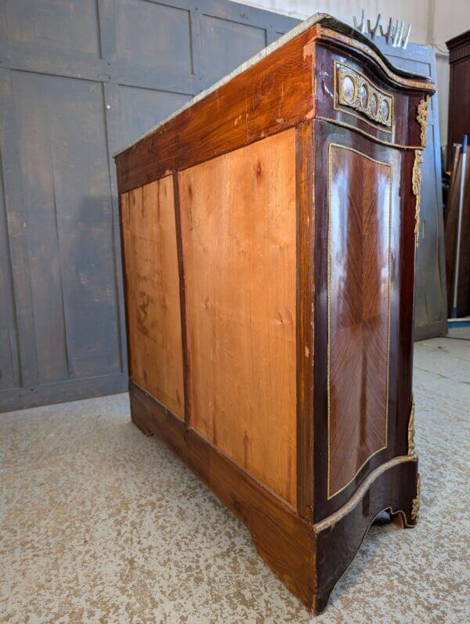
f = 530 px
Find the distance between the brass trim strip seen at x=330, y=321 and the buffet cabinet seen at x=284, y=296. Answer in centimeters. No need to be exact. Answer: approx. 9 cm
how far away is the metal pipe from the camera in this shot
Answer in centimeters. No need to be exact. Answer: approx. 321 cm
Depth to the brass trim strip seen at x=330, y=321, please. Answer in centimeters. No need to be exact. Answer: approx. 93 cm
